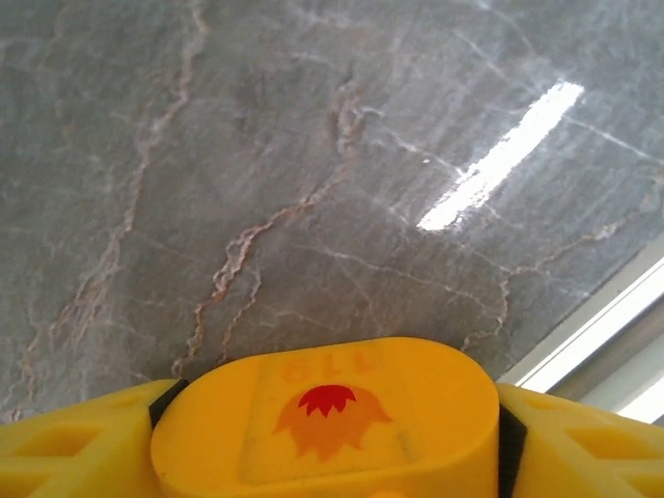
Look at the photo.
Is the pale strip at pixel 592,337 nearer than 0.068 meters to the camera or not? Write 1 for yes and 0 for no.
0
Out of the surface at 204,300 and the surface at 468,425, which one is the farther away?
the surface at 204,300
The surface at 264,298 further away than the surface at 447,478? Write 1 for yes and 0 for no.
1
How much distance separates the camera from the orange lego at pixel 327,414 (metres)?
0.072 meters
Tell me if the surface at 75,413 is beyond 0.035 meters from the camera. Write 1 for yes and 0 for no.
1
